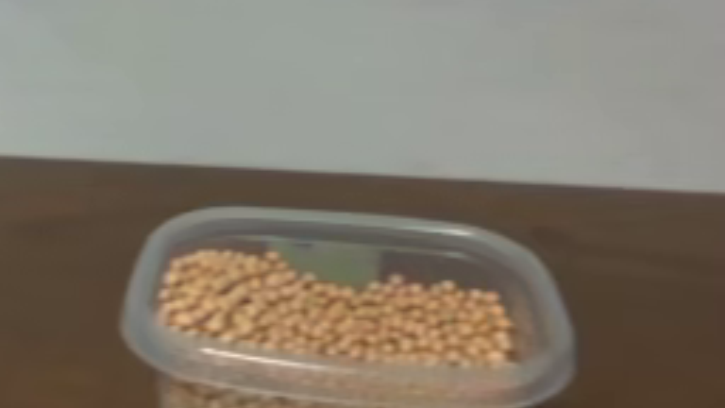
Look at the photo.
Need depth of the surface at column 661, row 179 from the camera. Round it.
approx. 66 centimeters

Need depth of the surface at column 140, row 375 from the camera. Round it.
approx. 41 centimeters

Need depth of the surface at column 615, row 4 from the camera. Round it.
approx. 60 centimeters

